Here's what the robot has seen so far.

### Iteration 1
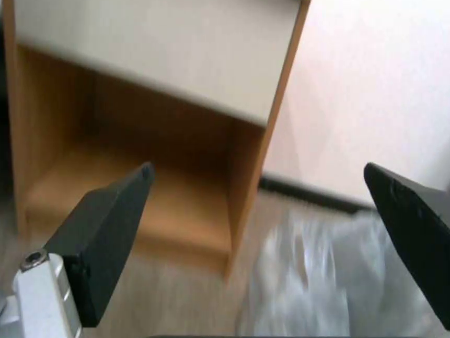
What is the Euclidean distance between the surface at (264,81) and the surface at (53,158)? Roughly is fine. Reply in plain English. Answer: A straight line from the surface at (264,81) to the surface at (53,158) would be 43 cm long.
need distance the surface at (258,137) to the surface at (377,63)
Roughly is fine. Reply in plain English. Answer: Straight-line distance, the surface at (258,137) to the surface at (377,63): 51 cm.

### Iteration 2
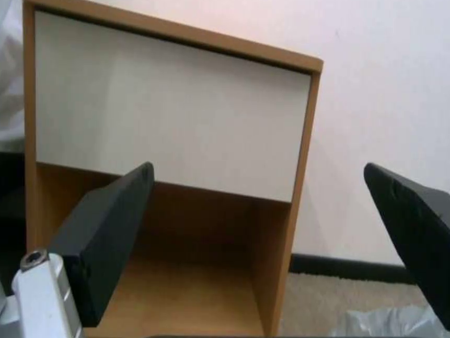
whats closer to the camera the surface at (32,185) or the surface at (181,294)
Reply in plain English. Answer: Measured from the camera, the closer of the surface at (32,185) and the surface at (181,294) is the surface at (32,185).
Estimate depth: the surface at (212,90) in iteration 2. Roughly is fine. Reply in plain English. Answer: From the lens, the surface at (212,90) in iteration 2 is about 34 cm away.
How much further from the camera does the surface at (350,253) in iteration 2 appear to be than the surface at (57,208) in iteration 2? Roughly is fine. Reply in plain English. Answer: The distance from the camera to the surface at (350,253) in iteration 2 exceeds that to the surface at (57,208) in iteration 2 by 37 cm.
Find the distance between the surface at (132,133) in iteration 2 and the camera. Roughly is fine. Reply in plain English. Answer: From the lens, the surface at (132,133) in iteration 2 is about 35 cm away.
